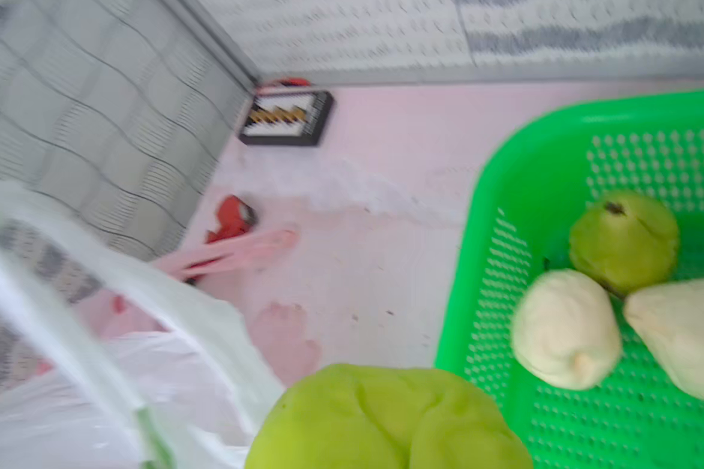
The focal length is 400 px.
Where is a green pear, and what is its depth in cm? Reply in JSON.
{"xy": [625, 235], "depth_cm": 24.3}
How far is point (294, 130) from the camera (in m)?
0.521
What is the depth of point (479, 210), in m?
0.278
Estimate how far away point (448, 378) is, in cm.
9.1
